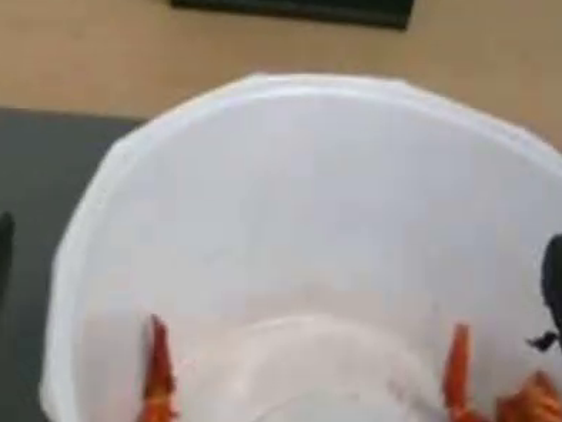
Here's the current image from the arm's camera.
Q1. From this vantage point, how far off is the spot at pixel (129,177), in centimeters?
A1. approximately 25.8 centimeters

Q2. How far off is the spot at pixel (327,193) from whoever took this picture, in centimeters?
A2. approximately 31.9 centimeters

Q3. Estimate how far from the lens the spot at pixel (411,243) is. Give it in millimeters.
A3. approximately 320 millimeters

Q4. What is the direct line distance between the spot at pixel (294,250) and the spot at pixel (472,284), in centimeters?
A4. approximately 7.9 centimeters

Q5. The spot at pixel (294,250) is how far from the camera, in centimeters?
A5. approximately 32.1 centimeters

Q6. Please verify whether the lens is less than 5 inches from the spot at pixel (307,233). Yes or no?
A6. no

